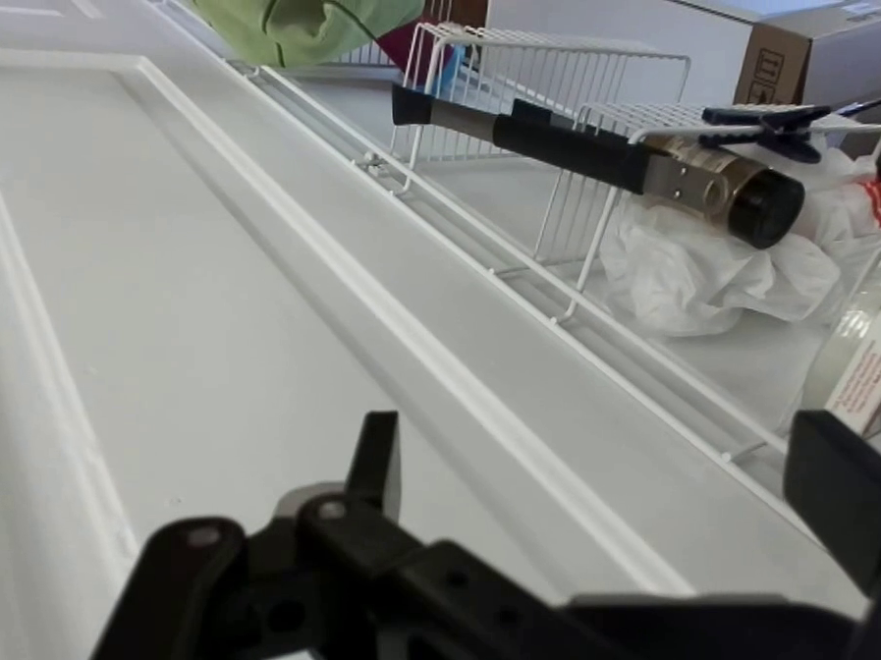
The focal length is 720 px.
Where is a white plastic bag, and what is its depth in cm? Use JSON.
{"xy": [687, 276], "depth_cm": 42.0}
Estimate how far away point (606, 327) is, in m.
0.45
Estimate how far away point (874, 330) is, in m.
0.29
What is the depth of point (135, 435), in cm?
31.1
